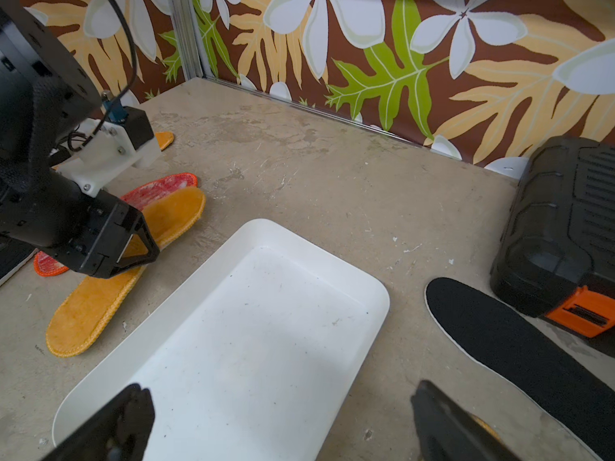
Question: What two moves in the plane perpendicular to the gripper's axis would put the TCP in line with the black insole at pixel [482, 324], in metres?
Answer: Move the gripper 0.218m to the right and 0.116m down.

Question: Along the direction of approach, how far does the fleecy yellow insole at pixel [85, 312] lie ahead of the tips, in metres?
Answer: 0.163m.

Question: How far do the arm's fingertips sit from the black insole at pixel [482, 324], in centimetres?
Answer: 29.6cm away.

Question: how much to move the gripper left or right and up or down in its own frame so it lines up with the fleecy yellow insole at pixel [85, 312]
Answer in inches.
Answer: Move 8.1in to the left and 4.1in down.

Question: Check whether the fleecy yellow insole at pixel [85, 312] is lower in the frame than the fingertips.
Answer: No.

